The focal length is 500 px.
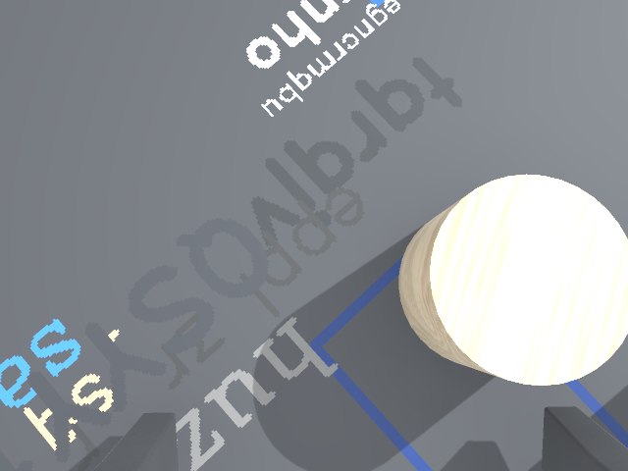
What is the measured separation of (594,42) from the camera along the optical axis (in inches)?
7.14

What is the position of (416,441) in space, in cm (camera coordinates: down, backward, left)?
(6.6, -15.9, -3.3)

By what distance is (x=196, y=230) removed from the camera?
167 mm

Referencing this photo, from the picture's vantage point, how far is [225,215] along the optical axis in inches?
6.63

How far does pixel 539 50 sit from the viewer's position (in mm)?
180

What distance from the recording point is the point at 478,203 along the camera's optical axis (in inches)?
5.09

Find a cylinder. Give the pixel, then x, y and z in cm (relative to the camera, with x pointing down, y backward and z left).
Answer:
[520, 281], at (1.2, -12.7, -5.2)

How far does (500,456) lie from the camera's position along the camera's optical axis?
0.522ft

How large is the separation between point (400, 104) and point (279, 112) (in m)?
0.04

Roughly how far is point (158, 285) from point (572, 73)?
0.534 feet

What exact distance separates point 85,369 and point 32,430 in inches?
0.94

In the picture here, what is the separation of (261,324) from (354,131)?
7.3 centimetres

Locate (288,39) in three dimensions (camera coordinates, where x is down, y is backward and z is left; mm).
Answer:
(-70, -178, 9)

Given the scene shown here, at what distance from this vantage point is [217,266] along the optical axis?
0.17m

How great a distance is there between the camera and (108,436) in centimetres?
15.7
